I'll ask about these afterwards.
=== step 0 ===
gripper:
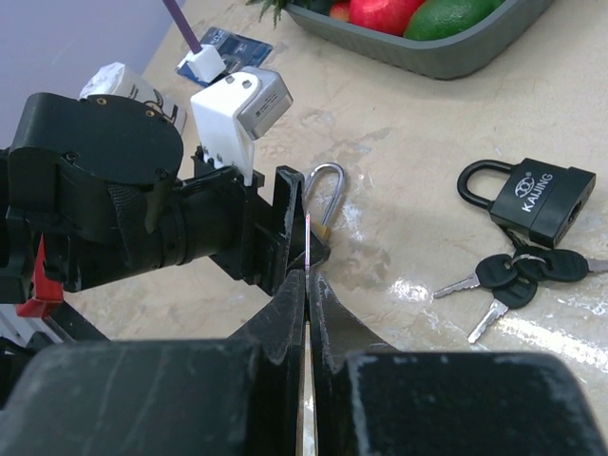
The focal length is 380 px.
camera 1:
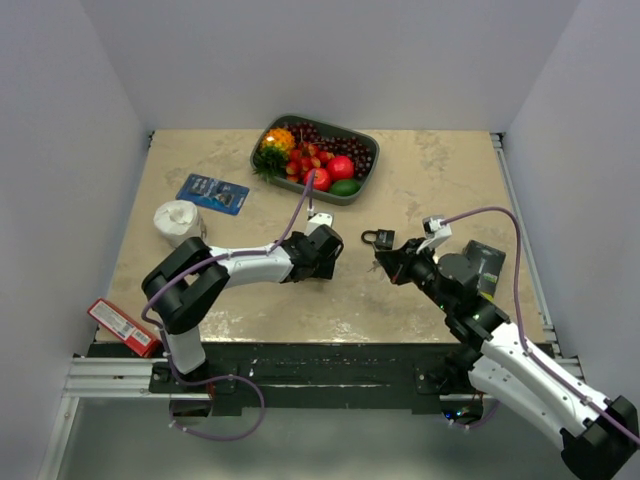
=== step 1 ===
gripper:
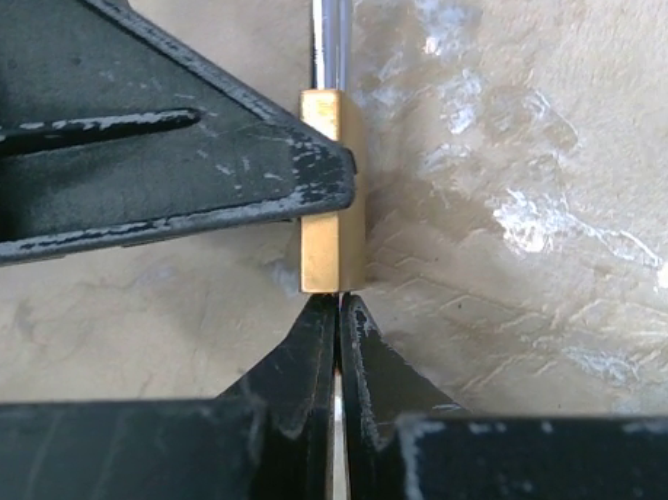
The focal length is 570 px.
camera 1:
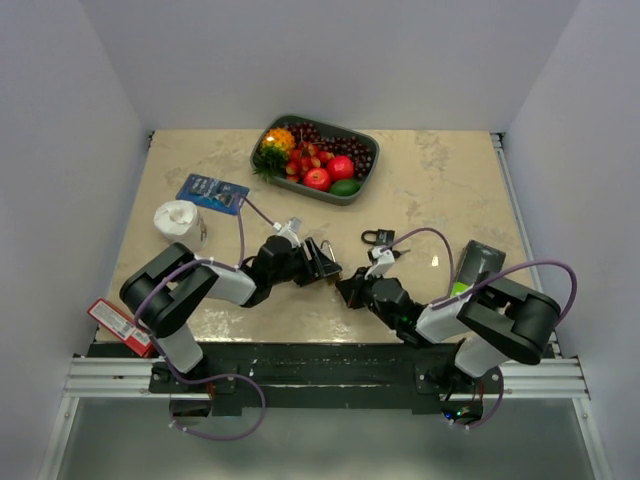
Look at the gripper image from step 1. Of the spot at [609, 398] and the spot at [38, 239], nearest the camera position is the spot at [38, 239].
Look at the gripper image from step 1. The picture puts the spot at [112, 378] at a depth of 9.4 in.
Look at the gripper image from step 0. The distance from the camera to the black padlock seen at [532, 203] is 10.3 in.
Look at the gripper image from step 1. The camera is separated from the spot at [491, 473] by 1.2 in.
